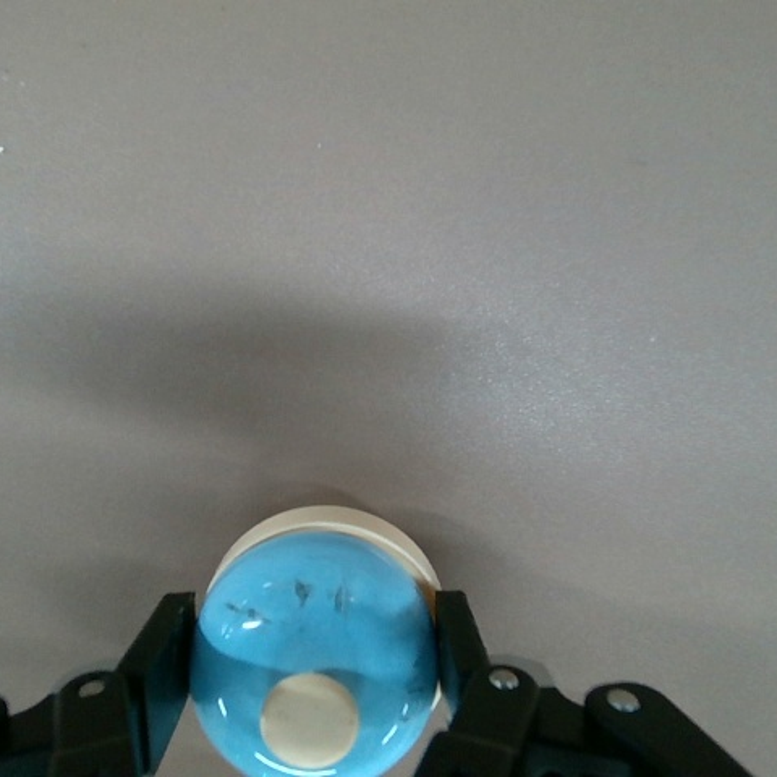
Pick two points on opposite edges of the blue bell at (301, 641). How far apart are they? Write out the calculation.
Real span ~ 5.3 cm
Edge pixels: (195, 641), (436, 641)
Apparent span = 436 - 195 = 241 px
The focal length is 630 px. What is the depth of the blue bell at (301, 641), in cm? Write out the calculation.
Distance from the camera = focal length * real span / apparent span = 630 * 5.3 / 241 = 13.9 cm
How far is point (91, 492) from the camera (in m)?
0.19
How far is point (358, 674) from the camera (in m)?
0.13
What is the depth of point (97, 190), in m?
0.18
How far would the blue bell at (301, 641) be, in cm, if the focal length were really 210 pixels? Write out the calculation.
Distance from the camera = focal length * real span / apparent span = 210 * 5.3 / 241 = 4.6 cm
